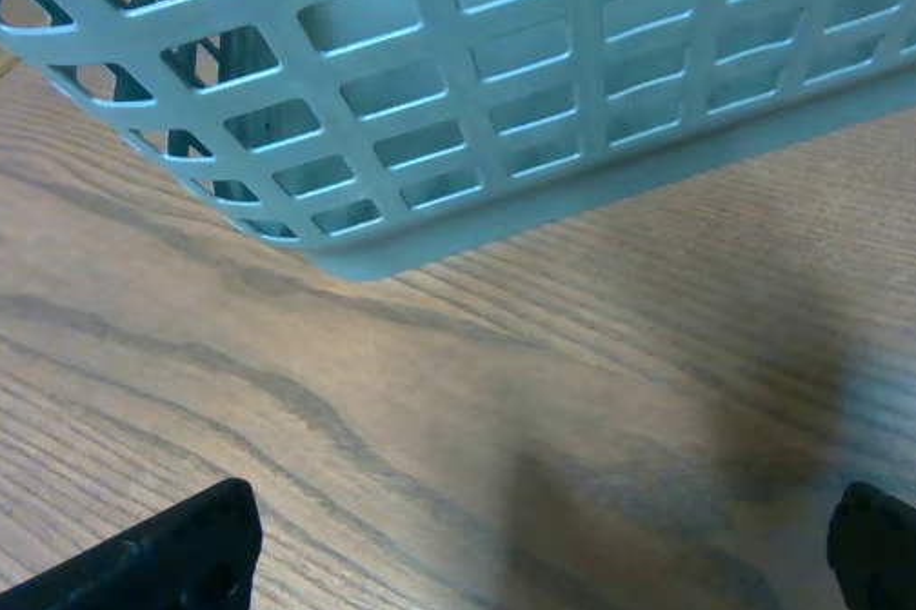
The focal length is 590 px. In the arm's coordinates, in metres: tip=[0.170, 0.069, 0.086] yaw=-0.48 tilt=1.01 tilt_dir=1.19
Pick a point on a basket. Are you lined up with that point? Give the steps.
Basket: at (397, 117)
Where the gripper would land if it went straight down: (585, 583)
Error right in the image ≈ -0.041 m
Error up in the image ≈ 0.107 m
Image right, in the arm's axes = (cos(yaw), sin(yaw)) = (cos(-0.48), sin(-0.48)) = (0.887, -0.462)
Image up, in the arm's axes = (-sin(yaw), cos(yaw)) = (0.462, 0.887)
Move = error right × image right + error up × image up = -0.041 × (0.887, -0.462) + 0.107 × (0.462, 0.887) = (0.013, 0.114) m
Goal = tip + move = (0.170, 0.069) + (0.013, 0.114) = (0.183, 0.183) m
Length of the move = √(0.013² + 0.114²) = 0.115 m
Lined up (within 0.02 m)? 0.115 ≥ 0.02, so no
